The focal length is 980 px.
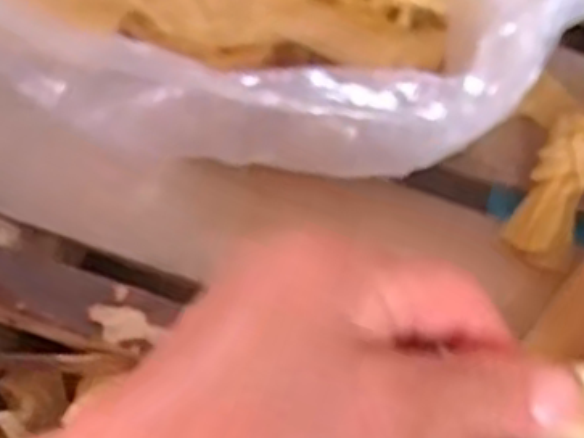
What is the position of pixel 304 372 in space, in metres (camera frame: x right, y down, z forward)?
(0.003, 0.033, 0.213)

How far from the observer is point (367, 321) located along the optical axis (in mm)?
228

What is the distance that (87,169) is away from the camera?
0.359m

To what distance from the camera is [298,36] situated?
327 millimetres

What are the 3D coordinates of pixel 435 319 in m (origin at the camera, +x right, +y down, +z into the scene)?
(0.036, 0.025, 0.243)

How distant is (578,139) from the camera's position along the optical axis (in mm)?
320

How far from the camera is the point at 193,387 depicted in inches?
8.46

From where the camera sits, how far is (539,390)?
243 mm

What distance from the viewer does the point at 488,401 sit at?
0.235 meters

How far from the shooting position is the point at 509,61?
0.939 ft

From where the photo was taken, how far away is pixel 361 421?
0.215 metres
